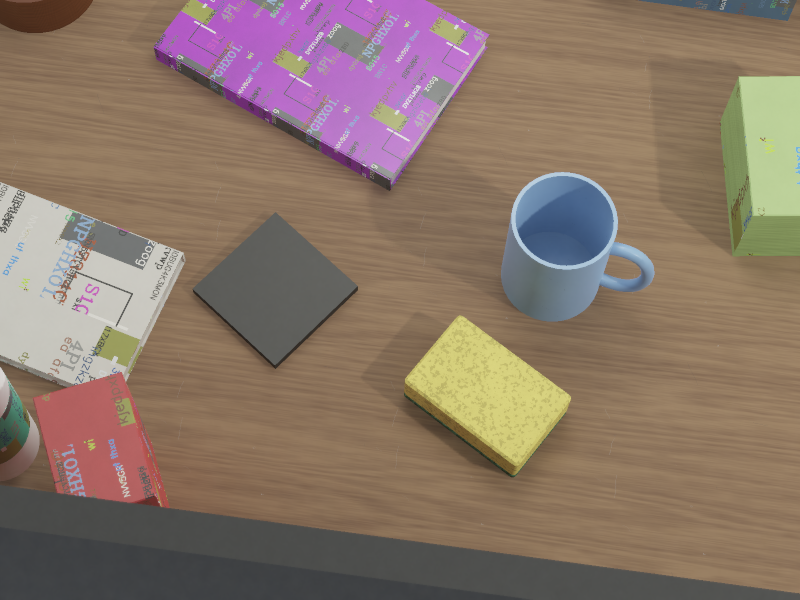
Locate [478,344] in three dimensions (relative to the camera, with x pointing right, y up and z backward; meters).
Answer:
(0.059, -0.034, -1.273)

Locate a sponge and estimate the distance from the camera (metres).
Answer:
(486, 396), 1.258 metres

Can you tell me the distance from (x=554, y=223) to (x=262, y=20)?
0.30 metres

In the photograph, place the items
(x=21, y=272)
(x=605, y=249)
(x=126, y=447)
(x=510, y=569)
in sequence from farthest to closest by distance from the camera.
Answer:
(x=21, y=272) → (x=605, y=249) → (x=126, y=447) → (x=510, y=569)

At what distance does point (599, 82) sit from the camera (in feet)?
4.58

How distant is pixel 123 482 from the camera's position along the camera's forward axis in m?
1.09

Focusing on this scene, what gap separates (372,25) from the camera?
138.9 cm

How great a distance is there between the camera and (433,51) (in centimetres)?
138.1

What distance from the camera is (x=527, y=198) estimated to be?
126.0cm

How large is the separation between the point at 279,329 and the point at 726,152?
388 millimetres

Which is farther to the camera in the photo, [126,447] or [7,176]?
[7,176]

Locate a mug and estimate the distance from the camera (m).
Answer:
[565, 237], 1.341 m

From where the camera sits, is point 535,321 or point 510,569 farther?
point 535,321

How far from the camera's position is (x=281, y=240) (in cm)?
133.1

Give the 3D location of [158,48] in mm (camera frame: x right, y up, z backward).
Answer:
(-198, 206, -1379)

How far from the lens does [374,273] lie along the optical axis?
1331mm

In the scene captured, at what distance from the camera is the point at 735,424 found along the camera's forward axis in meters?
1.29

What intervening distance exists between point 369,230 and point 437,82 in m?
0.14

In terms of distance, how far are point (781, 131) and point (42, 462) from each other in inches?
24.31
